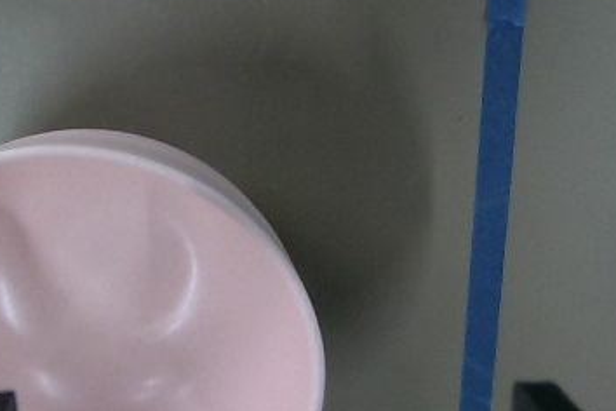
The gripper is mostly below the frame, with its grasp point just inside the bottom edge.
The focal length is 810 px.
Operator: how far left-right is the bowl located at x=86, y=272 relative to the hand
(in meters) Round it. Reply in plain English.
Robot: Seen from the wrist camera, the bowl located at x=86, y=272 is offset from the fingertips by 0.05m left.
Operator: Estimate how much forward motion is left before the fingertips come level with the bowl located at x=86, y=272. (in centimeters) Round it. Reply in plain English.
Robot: The axial distance from the jaws to the bowl located at x=86, y=272 is 8cm.
